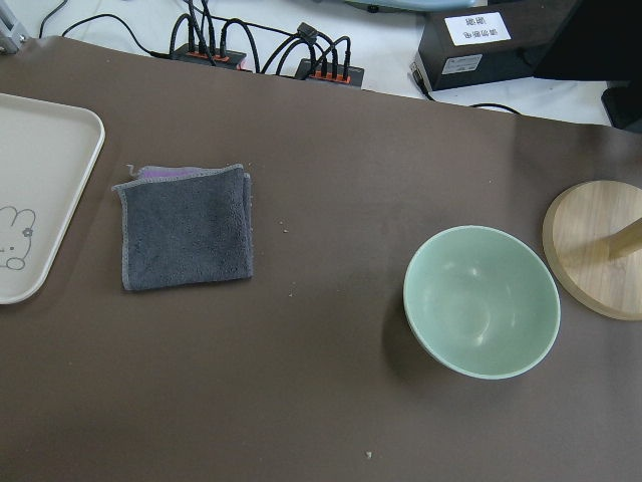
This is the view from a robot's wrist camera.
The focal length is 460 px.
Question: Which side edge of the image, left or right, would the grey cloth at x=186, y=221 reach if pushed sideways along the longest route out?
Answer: right

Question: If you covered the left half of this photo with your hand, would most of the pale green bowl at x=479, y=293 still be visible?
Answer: yes

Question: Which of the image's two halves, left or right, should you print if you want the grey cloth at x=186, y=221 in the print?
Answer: left

